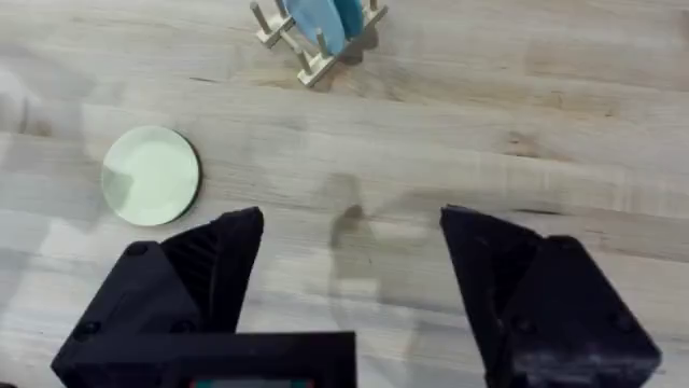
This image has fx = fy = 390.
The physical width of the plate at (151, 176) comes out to 12.3 cm.
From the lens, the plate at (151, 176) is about 45.5 cm away.
